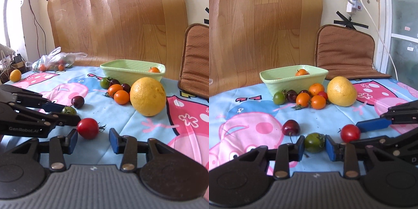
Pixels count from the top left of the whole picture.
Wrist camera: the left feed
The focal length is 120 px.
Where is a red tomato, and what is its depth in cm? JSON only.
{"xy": [88, 128], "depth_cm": 14.1}
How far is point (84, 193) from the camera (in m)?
0.04
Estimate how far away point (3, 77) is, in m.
0.65
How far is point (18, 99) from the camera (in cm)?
17.0
